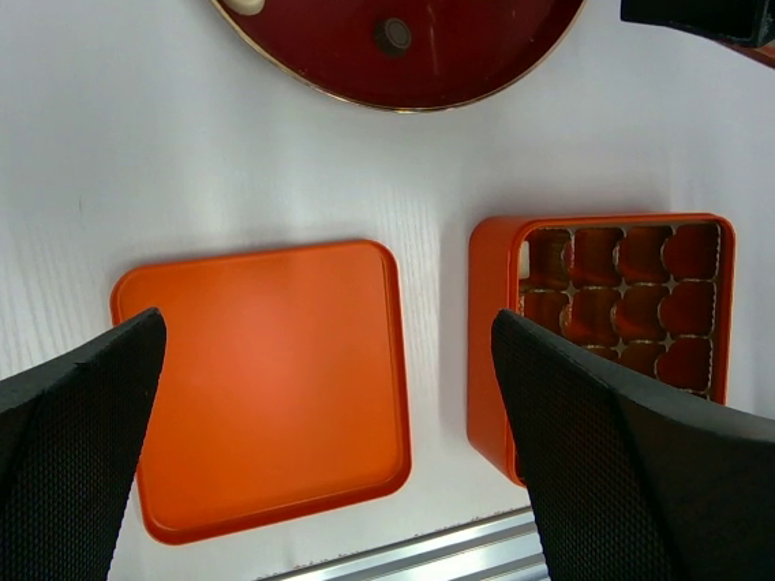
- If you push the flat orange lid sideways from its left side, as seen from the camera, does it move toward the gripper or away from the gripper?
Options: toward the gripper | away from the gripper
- toward the gripper
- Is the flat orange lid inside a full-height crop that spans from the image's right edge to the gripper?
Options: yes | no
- no
